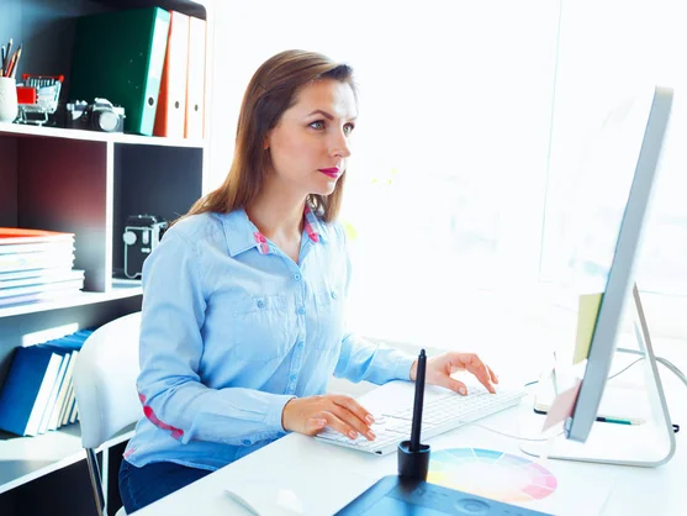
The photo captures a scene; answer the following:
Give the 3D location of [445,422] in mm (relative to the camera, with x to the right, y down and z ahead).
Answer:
(159, 255, 1150)

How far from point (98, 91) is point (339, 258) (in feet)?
3.13

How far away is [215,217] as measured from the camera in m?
1.42

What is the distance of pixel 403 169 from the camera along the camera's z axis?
2405 millimetres

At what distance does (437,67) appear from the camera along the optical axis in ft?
7.57

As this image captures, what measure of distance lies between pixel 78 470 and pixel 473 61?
66.1 inches

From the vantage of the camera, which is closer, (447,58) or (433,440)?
(433,440)

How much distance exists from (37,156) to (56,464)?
82 centimetres

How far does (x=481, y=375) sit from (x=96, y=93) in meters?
1.37

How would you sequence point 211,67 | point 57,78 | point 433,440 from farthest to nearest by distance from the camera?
point 211,67 > point 57,78 > point 433,440

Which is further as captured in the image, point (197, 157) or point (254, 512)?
point (197, 157)

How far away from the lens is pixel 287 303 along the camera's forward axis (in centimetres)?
138

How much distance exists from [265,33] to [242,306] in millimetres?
1419

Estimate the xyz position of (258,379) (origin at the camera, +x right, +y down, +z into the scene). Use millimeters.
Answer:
(-155, 221, 1351)

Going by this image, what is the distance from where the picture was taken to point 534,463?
105cm

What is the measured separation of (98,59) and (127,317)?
0.90m

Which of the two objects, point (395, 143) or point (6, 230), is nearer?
point (6, 230)

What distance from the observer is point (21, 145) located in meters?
2.04

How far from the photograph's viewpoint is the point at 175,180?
2281 mm

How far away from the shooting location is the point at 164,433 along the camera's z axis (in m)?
1.29

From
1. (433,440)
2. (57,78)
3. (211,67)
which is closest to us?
(433,440)

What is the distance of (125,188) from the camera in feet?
7.75

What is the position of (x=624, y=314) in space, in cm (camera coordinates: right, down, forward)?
(29, 6, 76)
